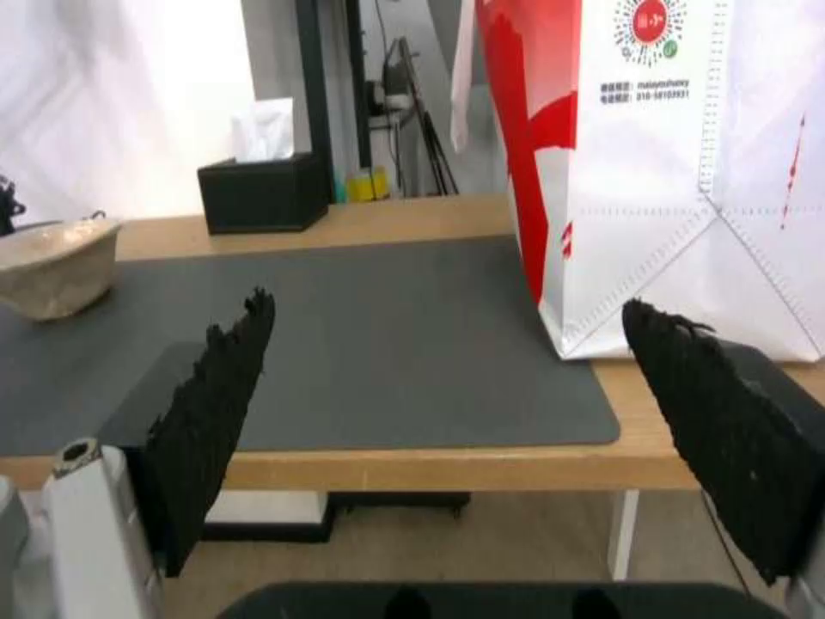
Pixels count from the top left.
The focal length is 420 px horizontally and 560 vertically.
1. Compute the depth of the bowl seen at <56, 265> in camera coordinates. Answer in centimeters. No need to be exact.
48 centimeters
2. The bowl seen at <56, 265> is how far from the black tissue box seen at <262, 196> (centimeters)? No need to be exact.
33 centimeters
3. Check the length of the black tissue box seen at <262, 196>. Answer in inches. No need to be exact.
9 inches
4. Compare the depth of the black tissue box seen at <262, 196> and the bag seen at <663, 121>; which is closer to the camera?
the bag
